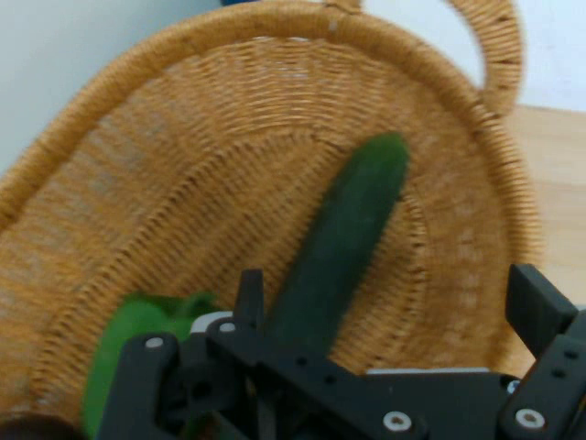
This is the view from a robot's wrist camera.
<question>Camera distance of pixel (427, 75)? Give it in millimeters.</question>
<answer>281</answer>
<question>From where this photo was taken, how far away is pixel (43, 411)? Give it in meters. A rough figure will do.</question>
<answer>0.33</answer>
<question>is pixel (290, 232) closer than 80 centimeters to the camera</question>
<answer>yes</answer>
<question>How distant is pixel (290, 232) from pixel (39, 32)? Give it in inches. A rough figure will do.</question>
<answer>9</answer>
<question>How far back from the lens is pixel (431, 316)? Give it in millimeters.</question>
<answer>310</answer>
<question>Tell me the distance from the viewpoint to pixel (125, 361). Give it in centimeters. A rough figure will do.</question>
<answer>12</answer>
